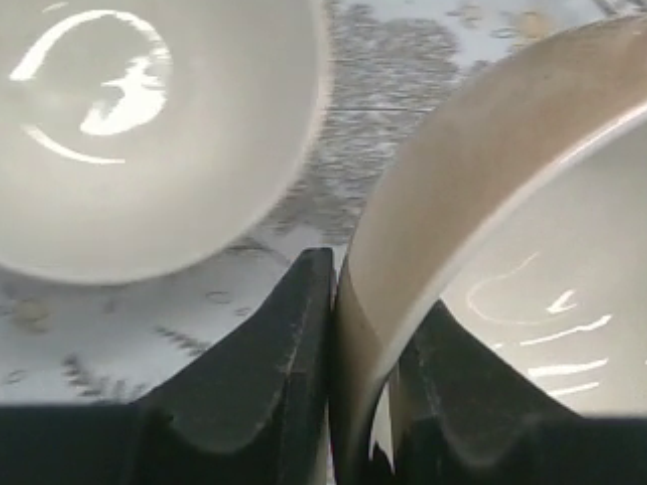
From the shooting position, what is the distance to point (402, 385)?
90 millimetres

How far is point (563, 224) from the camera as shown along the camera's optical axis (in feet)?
0.550

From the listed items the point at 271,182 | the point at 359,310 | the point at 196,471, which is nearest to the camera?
the point at 196,471

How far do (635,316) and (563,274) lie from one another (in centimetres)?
1.9

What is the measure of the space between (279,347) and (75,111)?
175 mm

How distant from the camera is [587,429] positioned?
3.4 centimetres

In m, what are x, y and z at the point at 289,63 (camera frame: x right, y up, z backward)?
(-0.009, 0.049, -0.213)

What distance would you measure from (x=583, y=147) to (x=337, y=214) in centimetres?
19.2

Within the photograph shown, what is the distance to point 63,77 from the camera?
242 millimetres

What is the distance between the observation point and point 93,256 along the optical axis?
200 mm

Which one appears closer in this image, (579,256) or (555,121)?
(555,121)

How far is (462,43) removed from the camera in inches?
11.18

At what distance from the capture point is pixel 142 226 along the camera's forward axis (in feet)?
0.723

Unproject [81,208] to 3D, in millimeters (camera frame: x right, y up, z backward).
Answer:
(-69, 10, -231)

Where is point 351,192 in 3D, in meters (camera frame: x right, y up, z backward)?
(0.010, 0.018, -0.277)

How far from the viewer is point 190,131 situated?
9.72 inches

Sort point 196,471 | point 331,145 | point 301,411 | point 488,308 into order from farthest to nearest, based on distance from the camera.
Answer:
point 331,145, point 488,308, point 301,411, point 196,471

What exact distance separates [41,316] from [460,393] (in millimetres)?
203

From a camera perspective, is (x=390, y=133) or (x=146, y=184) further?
(x=390, y=133)

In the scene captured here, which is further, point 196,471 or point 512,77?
point 512,77

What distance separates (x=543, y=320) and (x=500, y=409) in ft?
0.331

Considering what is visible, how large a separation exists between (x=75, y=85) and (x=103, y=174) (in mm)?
29

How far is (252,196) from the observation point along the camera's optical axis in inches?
8.15
